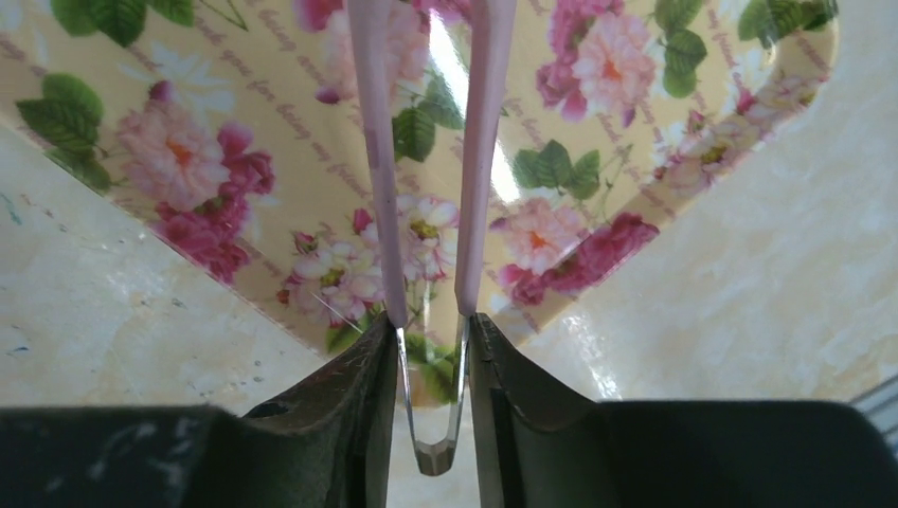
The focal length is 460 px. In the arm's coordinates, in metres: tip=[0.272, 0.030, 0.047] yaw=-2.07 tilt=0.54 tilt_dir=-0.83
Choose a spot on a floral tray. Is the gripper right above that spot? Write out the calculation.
Floral tray: pixel (182, 97)
Where the gripper would land: (423, 284)
Offset right in the picture ≈ -0.071 m
Offset up in the picture ≈ 0.067 m
Picture right, in the arm's axes = (cos(yaw), sin(yaw)) = (cos(-2.07), sin(-2.07)) = (-0.479, -0.878)
Picture up, in the arm's axes = (-sin(yaw), cos(yaw)) = (0.878, -0.479)
Move = offset right × picture right + offset up × picture up = -0.071 × (-0.479, -0.878) + 0.067 × (0.878, -0.479) = (0.093, 0.030) m
Goal = tip + move = (0.272, 0.030) + (0.093, 0.030) = (0.365, 0.060) m
Distance to move = √(0.093² + 0.030²) = 0.098 m
Lined up (within 0.02 m)? 0.098 ≥ 0.02, so no
